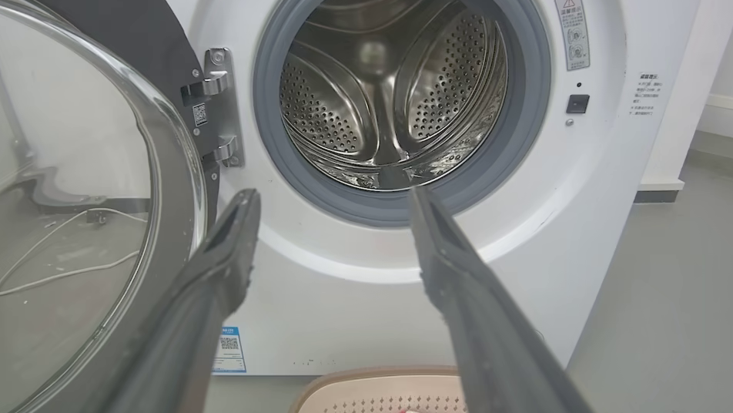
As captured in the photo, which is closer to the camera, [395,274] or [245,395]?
[395,274]

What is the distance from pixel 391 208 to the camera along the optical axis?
1.661ft

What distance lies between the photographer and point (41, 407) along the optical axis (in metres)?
0.268

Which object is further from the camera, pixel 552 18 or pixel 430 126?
pixel 430 126

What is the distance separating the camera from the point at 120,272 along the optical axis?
0.316 meters

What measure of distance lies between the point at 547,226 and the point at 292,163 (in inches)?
13.33

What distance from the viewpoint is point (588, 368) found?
2.335 feet

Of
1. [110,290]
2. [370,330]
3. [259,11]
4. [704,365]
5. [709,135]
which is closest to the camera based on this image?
[110,290]

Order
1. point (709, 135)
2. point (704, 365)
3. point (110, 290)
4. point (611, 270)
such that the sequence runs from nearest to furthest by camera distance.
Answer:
1. point (110, 290)
2. point (704, 365)
3. point (611, 270)
4. point (709, 135)

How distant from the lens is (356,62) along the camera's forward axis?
76.3 centimetres

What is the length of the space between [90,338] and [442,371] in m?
0.411

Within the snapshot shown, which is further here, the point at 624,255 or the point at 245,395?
the point at 624,255

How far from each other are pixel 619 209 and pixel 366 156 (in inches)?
19.73

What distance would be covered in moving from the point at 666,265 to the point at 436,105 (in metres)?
0.698

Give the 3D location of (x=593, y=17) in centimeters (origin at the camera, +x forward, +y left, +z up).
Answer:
(39.1, -24.0, 20.0)

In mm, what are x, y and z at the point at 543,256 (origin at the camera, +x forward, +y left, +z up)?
(528, -237, -67)

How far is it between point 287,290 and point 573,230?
0.392 meters

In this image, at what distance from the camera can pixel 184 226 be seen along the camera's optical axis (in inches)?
13.02

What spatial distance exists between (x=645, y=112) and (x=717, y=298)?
0.692 metres

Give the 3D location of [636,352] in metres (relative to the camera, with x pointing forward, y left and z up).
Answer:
(0.739, -0.502, -0.272)

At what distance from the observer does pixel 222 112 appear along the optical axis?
0.407 meters

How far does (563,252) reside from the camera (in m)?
0.527

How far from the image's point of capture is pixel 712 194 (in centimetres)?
123.6
